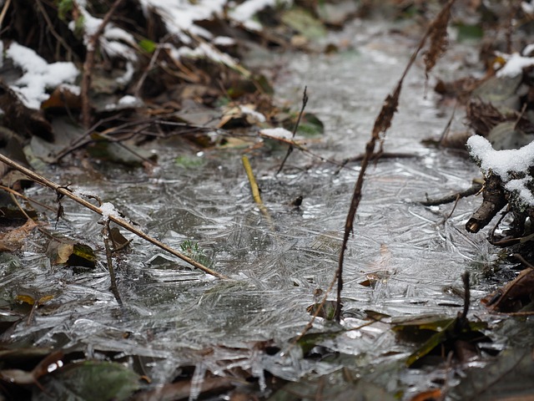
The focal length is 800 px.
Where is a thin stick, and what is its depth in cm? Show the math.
Position in the image: (295, 128)
Opposite edges: (277, 175), (307, 87)
Apparent span = sqrt((307 - 277)**2 + (175 - 87)**2) = 93 px
Physical span ~ 11.6 cm
Depth = focal length * physical span / apparent span = 800 * 11.6 / 93 = 99.8 cm
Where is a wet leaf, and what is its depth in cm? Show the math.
Position in the image: (438, 334)
Opposite edges: (393, 330), (485, 327)
Apparent span = sqrt((485 - 393)**2 + (330 - 327)**2) = 92 px
Physical span ~ 8.3 cm
Depth = focal length * physical span / apparent span = 800 * 8.3 / 92 = 72.2 cm
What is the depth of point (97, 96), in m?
1.20
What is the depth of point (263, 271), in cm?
83.0
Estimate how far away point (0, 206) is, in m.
0.91
